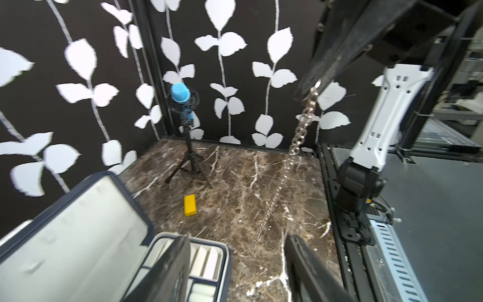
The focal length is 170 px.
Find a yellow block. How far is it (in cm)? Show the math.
Position in the image: (190, 202)
Endpoints: (188, 195), (191, 215)
Apparent span = sqrt((191 - 188)**2 + (215 - 195)**2) = 20 px
Real span ~ 5.8 cm
Distance = focal length * real span / apparent span = 170 * 5.8 / 20 = 49.3 cm
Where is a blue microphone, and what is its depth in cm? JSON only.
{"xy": [180, 91], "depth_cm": 46.9}
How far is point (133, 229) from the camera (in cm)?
32.5
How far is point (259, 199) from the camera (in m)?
0.506
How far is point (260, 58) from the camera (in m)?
0.636
